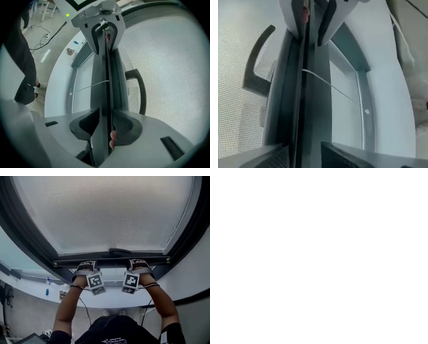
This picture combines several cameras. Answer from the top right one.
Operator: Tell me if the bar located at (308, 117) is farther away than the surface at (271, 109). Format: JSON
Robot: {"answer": true}
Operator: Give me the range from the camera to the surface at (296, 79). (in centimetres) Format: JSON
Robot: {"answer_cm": 11.9}
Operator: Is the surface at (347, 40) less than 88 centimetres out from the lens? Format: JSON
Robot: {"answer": true}
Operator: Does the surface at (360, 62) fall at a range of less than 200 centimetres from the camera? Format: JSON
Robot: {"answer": true}
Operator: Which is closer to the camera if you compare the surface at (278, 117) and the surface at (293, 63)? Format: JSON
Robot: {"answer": "surface at (278, 117)"}
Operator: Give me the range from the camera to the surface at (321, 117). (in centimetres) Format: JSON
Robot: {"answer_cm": 12.6}
